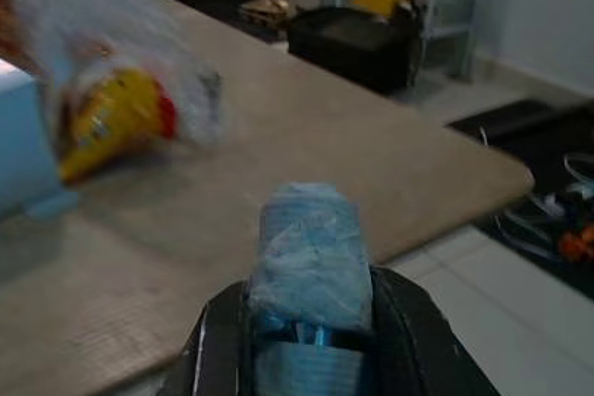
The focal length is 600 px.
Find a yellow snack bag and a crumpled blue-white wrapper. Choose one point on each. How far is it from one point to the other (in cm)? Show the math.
Yellow snack bag: pixel (112, 118), depth ≈ 36.3 cm
Crumpled blue-white wrapper: pixel (308, 248), depth ≈ 9.8 cm
Gap across the image ≈ 11.8 cm
Depth gap = 36.3 - 9.8 = 26.5 cm
Distance = √(gap across the image² + depth gap²) = √(11.8² + 26.5²) = 29.0 cm
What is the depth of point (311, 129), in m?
0.462
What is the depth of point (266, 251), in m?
0.102
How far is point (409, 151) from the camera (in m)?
0.434
